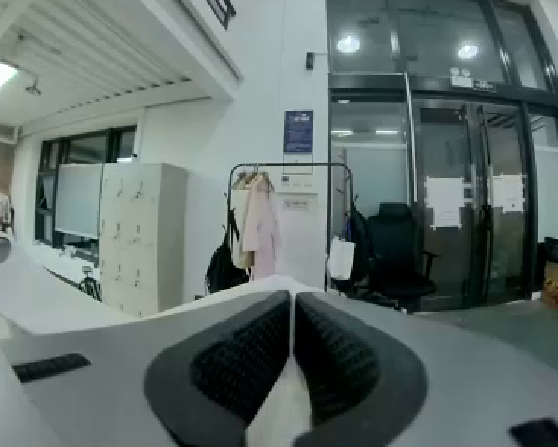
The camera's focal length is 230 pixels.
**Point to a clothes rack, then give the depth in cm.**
<257, 219>, 172 cm

